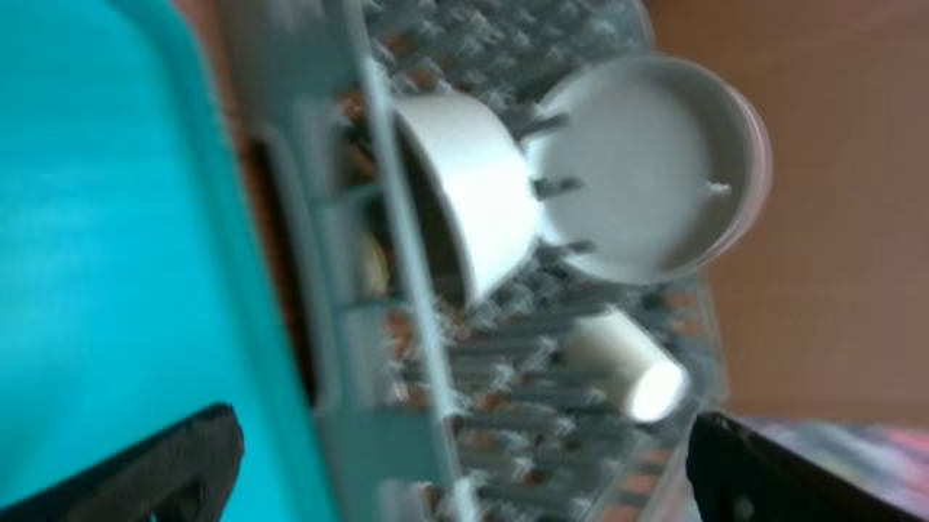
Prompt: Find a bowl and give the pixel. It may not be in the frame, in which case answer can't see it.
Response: <465, 190>

